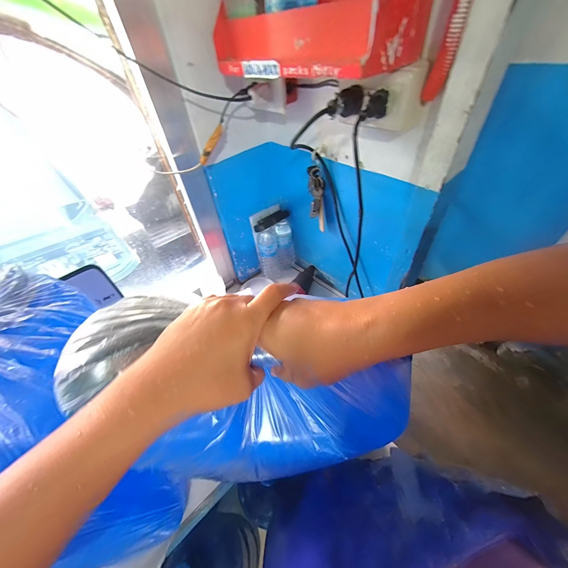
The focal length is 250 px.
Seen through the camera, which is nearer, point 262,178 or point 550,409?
point 262,178

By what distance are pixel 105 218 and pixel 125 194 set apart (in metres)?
0.062

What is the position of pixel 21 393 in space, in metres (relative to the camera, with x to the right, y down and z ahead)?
(-0.254, 0.106, 0.244)

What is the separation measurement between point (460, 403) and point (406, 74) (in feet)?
5.218

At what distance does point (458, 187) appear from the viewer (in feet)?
5.000

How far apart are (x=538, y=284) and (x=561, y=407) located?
5.097ft

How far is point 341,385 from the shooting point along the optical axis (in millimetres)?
225

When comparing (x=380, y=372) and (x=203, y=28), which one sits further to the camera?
(x=203, y=28)

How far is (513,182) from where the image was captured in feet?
4.316

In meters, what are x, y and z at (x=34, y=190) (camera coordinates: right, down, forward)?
(-0.421, -0.158, 0.425)

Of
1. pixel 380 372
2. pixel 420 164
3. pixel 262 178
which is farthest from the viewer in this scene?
pixel 262 178

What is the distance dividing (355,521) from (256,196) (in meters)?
0.685

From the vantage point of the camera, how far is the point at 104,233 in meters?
0.525

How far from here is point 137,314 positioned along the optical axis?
0.230 metres

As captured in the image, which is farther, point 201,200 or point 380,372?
point 201,200

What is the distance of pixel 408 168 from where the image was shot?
0.447m

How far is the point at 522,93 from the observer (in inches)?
41.77

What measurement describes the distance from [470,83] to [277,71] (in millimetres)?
248

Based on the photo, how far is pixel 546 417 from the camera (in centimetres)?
116.6

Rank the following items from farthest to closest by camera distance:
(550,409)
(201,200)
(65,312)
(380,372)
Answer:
(550,409)
(201,200)
(65,312)
(380,372)

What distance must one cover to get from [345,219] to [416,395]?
3.626 ft

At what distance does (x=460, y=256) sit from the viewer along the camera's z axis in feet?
5.752

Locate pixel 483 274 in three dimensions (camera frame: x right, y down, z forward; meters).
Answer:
(0.138, -0.006, 0.175)
